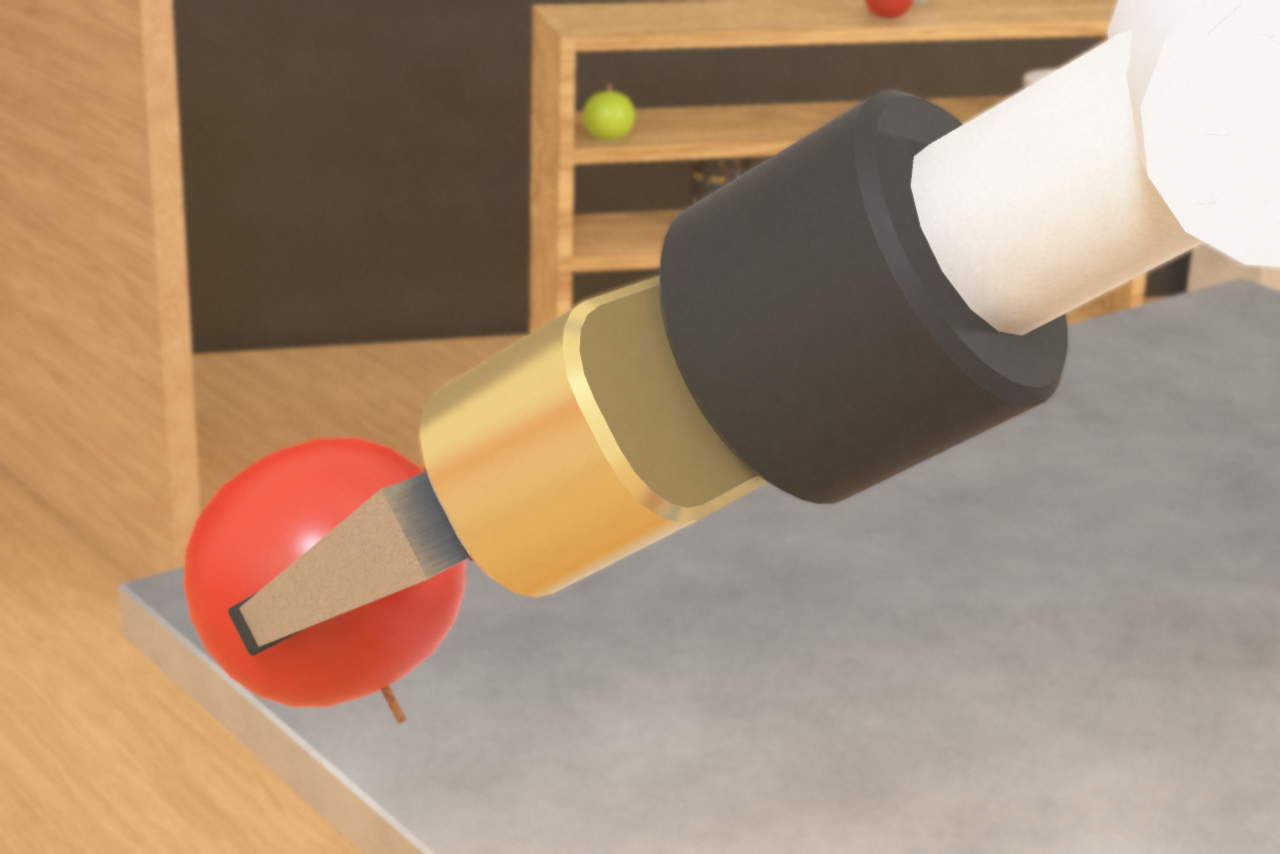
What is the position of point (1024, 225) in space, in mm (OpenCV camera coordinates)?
(75, -39, 432)

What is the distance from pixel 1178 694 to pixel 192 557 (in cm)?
57.5

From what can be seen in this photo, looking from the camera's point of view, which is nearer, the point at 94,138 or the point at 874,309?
the point at 874,309

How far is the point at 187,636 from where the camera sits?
1.02m

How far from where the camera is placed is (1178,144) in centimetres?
39.9

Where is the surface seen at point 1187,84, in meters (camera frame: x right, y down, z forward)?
(0.097, -0.061, 0.395)

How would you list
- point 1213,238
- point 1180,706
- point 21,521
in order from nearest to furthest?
point 1213,238 < point 1180,706 < point 21,521

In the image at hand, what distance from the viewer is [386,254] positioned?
3.55 metres

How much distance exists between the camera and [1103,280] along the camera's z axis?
1.442 feet

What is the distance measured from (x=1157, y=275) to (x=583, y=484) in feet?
11.79

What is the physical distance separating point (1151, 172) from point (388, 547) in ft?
0.57

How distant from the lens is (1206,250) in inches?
150.65

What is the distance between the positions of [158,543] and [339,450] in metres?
2.23

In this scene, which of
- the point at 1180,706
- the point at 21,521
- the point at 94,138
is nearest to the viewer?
the point at 1180,706

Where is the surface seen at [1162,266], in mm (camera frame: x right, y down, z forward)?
(919, -282, 3899)

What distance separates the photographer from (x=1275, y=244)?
40.4 cm

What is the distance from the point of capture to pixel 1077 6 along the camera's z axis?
2819 mm

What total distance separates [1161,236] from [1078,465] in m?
0.82

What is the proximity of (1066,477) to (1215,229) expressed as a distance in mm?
826

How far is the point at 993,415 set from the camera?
0.45 metres

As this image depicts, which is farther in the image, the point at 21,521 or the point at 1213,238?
the point at 21,521

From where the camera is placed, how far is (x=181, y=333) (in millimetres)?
2595
